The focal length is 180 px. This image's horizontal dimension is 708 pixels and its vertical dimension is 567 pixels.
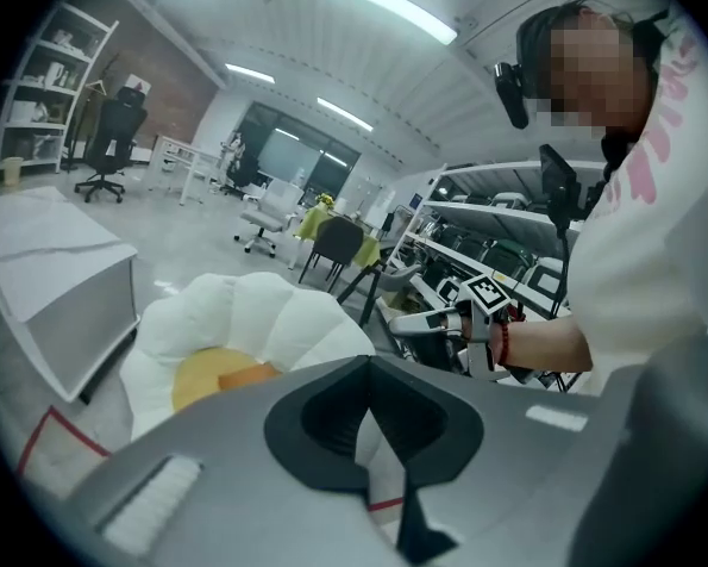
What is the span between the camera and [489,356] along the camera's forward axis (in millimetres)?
220

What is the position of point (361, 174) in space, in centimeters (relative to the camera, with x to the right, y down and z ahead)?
(16.5, -294.5, 434.1)

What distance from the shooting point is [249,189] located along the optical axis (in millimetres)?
3909

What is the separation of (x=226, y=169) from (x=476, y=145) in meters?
5.280

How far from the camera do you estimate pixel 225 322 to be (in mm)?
602

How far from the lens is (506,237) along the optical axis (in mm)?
1244

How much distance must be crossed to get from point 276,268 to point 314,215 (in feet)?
2.239

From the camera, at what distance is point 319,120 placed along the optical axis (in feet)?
11.948

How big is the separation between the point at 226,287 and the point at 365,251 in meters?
1.537

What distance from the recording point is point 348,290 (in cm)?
126.0

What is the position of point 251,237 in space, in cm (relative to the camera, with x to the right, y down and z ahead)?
(-133.9, -57.8, 213.2)

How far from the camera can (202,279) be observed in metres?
0.579

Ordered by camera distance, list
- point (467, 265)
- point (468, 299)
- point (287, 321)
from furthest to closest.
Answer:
point (467, 265) > point (287, 321) > point (468, 299)

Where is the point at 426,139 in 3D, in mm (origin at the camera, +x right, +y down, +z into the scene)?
(1338, -2689, 2604)

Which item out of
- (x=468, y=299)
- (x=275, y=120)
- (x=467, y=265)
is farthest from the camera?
(x=275, y=120)

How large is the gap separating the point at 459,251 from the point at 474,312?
4.423 ft

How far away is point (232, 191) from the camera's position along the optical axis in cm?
358.6

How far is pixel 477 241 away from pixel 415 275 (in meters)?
0.713

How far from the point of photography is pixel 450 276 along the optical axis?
1370 mm

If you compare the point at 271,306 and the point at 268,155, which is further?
the point at 268,155

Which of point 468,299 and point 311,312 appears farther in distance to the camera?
point 311,312

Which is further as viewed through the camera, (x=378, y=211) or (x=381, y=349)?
(x=378, y=211)

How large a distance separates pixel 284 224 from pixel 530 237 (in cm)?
226.5
